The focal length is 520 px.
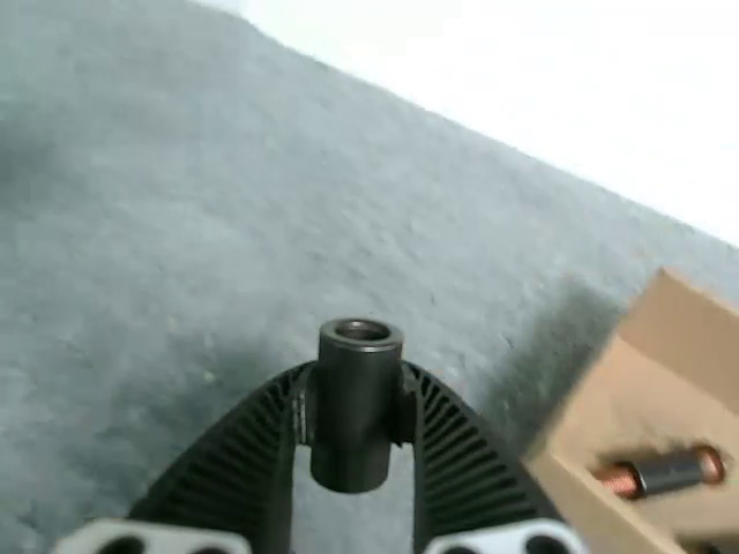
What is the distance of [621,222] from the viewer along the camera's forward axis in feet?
1.278

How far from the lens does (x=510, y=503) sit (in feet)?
0.270

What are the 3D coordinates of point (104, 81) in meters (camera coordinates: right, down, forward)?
(-0.187, -0.132, 0.350)

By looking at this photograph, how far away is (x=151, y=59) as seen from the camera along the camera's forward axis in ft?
1.263

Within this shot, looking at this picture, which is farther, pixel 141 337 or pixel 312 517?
pixel 141 337

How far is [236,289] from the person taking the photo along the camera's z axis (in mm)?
253

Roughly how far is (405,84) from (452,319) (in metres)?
0.249

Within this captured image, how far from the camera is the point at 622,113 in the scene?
0.389 metres

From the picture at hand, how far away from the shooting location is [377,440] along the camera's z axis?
11.6 cm

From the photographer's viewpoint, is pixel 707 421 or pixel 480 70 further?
pixel 480 70

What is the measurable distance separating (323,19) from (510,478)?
0.437 metres

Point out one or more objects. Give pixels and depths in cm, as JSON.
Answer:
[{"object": "sleeve", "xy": [352, 398], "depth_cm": 11.2}]

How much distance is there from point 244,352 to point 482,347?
118mm

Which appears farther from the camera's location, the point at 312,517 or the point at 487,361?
the point at 487,361

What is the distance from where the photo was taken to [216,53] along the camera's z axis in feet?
1.362

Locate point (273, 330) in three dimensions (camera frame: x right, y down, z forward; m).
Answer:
(-0.051, 0.025, 0.241)

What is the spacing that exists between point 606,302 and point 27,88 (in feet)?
1.255

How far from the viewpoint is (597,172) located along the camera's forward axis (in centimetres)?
41.7
